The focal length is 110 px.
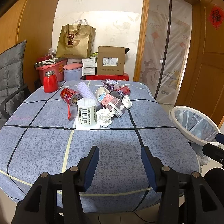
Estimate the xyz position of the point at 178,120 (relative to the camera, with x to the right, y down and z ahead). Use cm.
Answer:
(30.2, 3.6, 41.6)

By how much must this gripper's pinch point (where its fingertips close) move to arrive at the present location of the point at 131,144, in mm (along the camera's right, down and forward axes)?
(30, 23, 89)

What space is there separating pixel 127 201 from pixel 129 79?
1116mm

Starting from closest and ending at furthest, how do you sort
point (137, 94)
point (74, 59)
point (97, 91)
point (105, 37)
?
point (97, 91), point (137, 94), point (105, 37), point (74, 59)

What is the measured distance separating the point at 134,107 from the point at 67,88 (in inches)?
9.79

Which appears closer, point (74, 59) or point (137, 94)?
point (137, 94)

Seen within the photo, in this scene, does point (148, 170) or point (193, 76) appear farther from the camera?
point (193, 76)

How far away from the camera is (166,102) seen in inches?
61.98

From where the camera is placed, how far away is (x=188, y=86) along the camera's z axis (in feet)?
3.803

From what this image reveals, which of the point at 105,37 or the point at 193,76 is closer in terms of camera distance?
the point at 105,37

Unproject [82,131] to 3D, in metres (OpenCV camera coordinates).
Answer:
(-0.070, 0.045, 0.245)

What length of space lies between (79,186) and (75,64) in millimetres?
1013

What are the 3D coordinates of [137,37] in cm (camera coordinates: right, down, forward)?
(23.4, -77.5, 86.6)

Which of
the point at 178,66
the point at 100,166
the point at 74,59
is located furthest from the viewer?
the point at 178,66

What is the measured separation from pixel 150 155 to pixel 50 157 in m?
0.187

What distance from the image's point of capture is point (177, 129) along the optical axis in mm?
264

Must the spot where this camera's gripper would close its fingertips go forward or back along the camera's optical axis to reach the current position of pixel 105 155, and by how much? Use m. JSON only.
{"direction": "forward", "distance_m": 0.062}

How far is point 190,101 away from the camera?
1091mm

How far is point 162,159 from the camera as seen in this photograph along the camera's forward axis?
0.179m

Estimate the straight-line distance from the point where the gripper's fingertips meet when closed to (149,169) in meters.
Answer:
0.053

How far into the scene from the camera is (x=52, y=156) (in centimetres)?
17.5

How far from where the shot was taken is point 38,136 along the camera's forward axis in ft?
0.708

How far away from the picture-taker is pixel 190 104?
106.6 cm

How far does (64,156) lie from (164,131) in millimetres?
247

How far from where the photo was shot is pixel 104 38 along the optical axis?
0.887m

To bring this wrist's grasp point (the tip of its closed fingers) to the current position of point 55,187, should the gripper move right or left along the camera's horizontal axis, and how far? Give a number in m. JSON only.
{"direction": "left", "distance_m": 0.059}

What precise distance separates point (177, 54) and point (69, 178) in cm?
169.4
